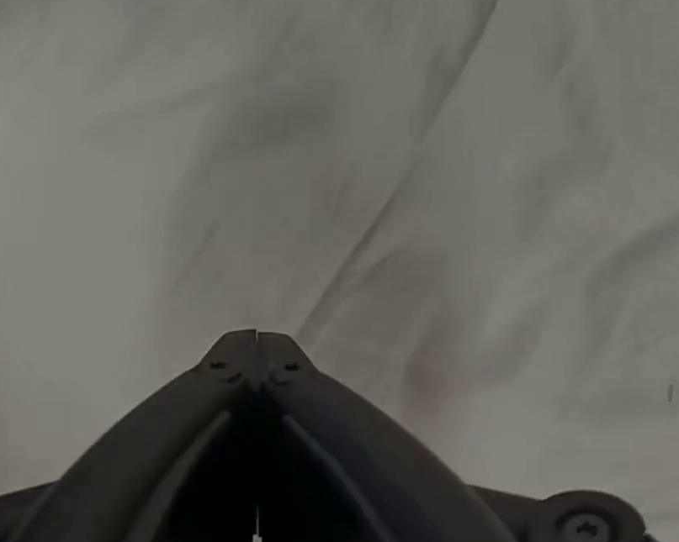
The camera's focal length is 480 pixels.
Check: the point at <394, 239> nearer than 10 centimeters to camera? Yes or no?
No.

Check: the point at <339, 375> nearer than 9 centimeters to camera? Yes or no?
No.

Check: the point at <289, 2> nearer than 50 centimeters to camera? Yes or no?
Yes.

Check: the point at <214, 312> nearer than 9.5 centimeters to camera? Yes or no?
No.

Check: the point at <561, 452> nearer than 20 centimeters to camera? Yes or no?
Yes.

